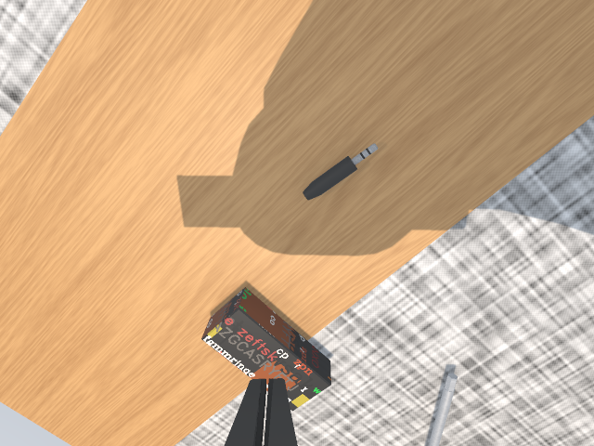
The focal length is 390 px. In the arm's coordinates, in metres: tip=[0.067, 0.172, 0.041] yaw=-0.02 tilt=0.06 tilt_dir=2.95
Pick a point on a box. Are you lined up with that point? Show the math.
Box: pixel (267, 347)
Where the gripper would land: (284, 276)
Offset right in the image ≈ -0.009 m
Offset up in the image ≈ -0.033 m
Image right, in the arm's axes = (cos(yaw), sin(yaw)) = (cos(-0.02), sin(-0.02)) = (1.000, -0.020)
Image up, in the arm's axes = (-sin(yaw), cos(yaw)) = (0.020, 1.000)
Move = offset right × image right + offset up × image up = -0.009 × (1.000, -0.020) + (-0.033) × (0.020, 1.000) = (-0.010, -0.033) m
Target = tip + move = (0.067, 0.172) + (-0.010, -0.033) = (0.057, 0.139) m
Distance to move = √((-0.010)² + (-0.033)²) = 0.034 m
Lined up (within 0.02 m)? 0.034 ≥ 0.02, so no
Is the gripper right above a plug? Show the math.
Plug: pixel (336, 174)
Where the gripper would land: (284, 276)
Offset right in the image ≈ 0.029 m
Offset up in the image ≈ 0.064 m
Image right, in the arm's axes = (cos(yaw), sin(yaw)) = (cos(-0.02), sin(-0.02)) = (1.000, -0.020)
Image up, in the arm's axes = (-sin(yaw), cos(yaw)) = (0.020, 1.000)
Move = offset right × image right + offset up × image up = 0.029 × (1.000, -0.020) + 0.064 × (0.020, 1.000) = (0.030, 0.063) m
Target = tip + move = (0.067, 0.172) + (0.030, 0.063) = (0.097, 0.235) m
Distance to move = √(0.030² + 0.063²) = 0.070 m
Lined up (within 0.02 m)? 0.070 ≥ 0.02, so no
